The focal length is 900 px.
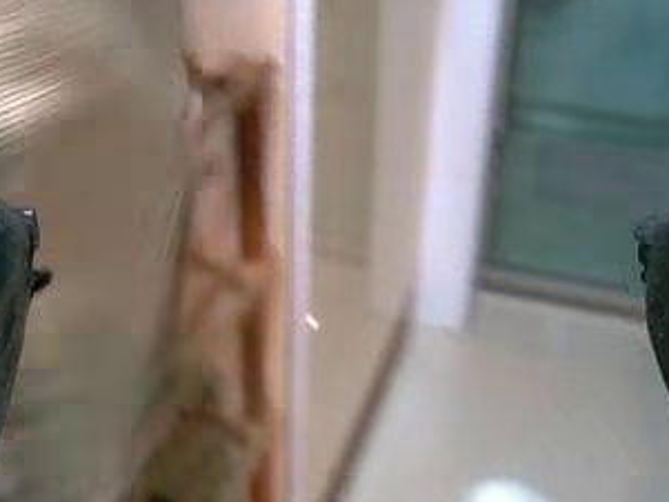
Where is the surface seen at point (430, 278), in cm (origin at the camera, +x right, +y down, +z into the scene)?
(13.6, 3.8, 133.2)

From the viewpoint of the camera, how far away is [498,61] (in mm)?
1167

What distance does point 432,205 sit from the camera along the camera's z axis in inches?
50.08

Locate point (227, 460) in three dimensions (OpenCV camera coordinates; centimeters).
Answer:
(-10.0, 19.2, 85.6)

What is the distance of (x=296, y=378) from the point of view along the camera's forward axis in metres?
0.88

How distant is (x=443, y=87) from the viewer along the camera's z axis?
3.882 feet

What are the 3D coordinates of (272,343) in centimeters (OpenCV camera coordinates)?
(-5.9, 8.4, 84.8)

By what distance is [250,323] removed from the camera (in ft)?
2.70

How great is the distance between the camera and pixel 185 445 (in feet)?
2.60

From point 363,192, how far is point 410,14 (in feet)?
0.67

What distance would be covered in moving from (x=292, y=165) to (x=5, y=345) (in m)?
0.68

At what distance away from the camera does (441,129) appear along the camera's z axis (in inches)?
47.75

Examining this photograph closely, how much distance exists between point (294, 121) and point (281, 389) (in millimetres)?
274

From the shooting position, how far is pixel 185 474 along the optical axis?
0.80 meters

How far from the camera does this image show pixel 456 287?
1.34 m

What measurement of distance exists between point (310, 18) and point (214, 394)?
34.3 cm
